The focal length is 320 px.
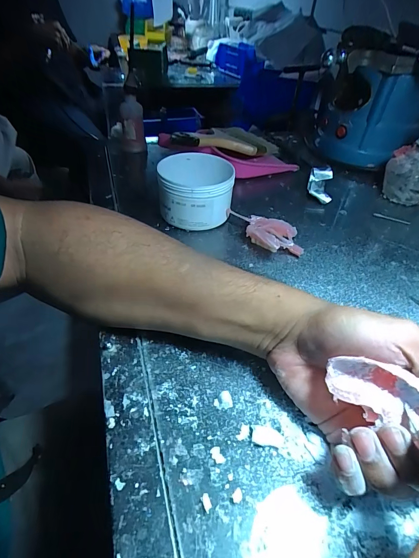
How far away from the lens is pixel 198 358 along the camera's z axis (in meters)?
0.258

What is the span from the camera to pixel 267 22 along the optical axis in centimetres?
84.8

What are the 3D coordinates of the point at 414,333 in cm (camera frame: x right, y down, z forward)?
(11.4, 3.0, 17.6)

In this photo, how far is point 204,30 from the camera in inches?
49.05

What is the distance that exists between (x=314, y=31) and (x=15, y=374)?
137.4cm

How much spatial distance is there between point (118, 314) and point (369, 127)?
0.487 m

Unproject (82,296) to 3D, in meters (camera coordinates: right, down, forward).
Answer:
(-0.098, 0.014, 0.247)

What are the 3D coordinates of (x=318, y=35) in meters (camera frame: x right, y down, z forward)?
(0.282, -0.629, 0.819)

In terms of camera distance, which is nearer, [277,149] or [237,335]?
[237,335]

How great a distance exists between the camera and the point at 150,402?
232 millimetres

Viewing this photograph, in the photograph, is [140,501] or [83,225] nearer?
[140,501]

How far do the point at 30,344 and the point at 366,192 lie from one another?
1182 mm

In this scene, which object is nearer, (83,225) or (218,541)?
(218,541)

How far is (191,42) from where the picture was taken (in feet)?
4.645

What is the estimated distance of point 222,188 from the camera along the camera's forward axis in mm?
355

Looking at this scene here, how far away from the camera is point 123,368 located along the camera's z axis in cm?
25.0

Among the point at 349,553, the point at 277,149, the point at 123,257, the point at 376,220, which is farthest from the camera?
the point at 277,149

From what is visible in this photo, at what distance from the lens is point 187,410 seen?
0.740 ft

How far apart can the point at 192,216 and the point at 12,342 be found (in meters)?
1.091

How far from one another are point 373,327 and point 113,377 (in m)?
0.184

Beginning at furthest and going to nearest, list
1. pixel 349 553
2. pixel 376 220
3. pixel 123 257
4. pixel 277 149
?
pixel 277 149
pixel 376 220
pixel 123 257
pixel 349 553

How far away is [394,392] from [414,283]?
0.202m

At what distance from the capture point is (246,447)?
20.9 cm
